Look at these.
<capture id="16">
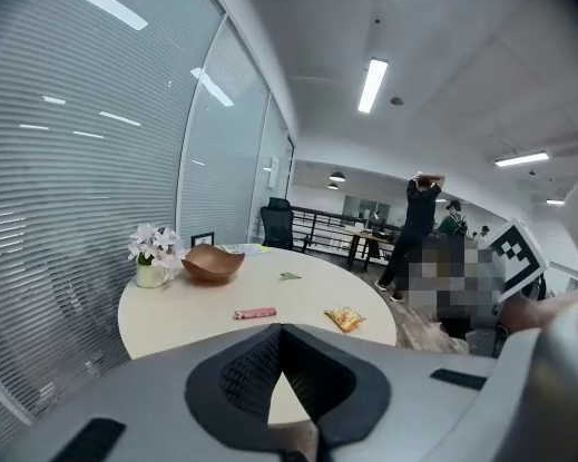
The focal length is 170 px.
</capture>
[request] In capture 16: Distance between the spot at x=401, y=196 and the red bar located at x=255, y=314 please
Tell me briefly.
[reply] I get 4.66 m.
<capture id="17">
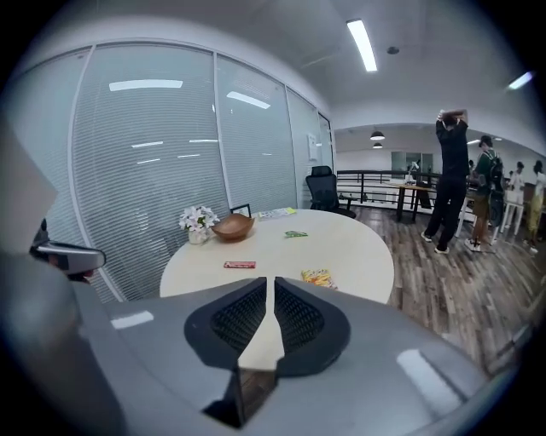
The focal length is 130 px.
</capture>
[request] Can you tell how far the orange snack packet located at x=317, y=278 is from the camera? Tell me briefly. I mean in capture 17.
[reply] It's roughly 0.31 m from the lens.
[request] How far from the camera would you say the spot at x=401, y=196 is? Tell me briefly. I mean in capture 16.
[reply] I'd estimate 3.85 m.
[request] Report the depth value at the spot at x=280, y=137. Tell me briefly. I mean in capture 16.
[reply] The spot at x=280, y=137 sits about 2.42 m away.
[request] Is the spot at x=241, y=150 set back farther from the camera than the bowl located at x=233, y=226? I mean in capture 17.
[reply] Yes
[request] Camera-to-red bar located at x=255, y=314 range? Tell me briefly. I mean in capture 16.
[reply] Estimated at 0.42 m.
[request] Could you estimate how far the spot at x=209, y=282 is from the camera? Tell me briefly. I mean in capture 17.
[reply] I'd say 0.36 m.
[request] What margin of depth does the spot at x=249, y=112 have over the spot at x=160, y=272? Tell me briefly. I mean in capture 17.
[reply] Around 0.34 m, I think.
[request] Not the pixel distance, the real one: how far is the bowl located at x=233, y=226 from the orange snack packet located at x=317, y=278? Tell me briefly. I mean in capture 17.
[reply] Roughly 0.57 m in a straight line.
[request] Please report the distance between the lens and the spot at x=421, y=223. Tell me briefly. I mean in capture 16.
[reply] It's 1.90 m away.
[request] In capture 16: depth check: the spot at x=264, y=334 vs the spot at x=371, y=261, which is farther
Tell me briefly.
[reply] It's the spot at x=371, y=261.
